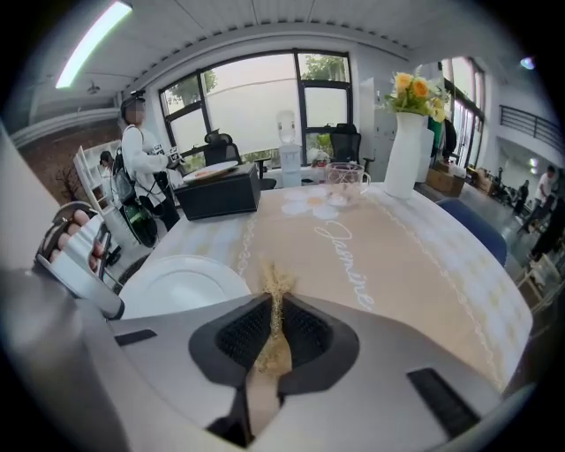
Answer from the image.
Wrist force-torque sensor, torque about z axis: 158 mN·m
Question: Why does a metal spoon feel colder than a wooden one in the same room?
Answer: Metal conducts heat away from your hand faster than wood does, so it feels colder even at the same temperature.

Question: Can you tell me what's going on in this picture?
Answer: A gripper holds a dried, straw-coloured sprig over a table with a cloth, a plate, a glass mug and some flowers, in a bright room with office chairs and a few people in the background.

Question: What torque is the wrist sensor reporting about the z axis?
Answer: The wrist sensor reports a torque of 158 mN·m about the z axis.

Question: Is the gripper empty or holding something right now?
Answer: The gripper is holding a dried, straw-coloured sprig between its jaws.

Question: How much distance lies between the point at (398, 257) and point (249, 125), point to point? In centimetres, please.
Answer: 272

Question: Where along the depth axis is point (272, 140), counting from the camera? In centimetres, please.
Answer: 217

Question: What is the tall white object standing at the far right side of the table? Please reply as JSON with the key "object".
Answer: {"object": "vase"}

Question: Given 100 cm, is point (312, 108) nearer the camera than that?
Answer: no

